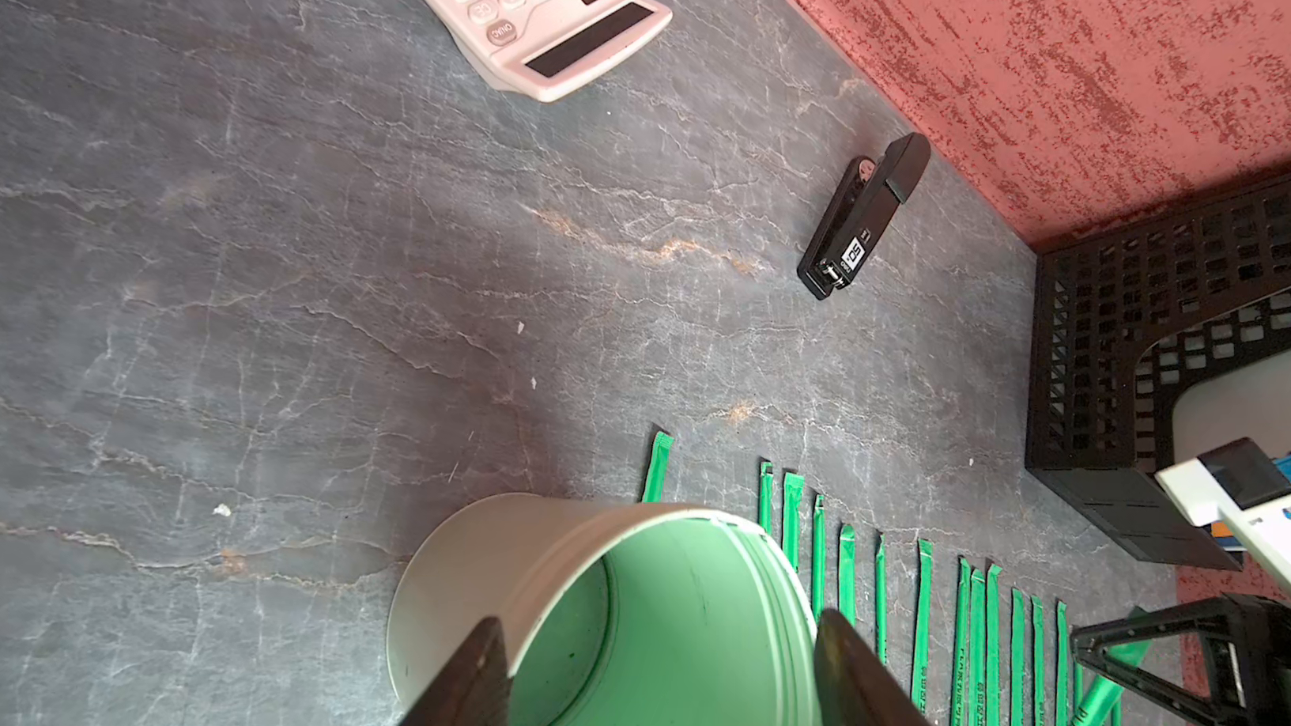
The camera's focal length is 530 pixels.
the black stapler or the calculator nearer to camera calculator
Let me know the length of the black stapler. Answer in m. 0.148
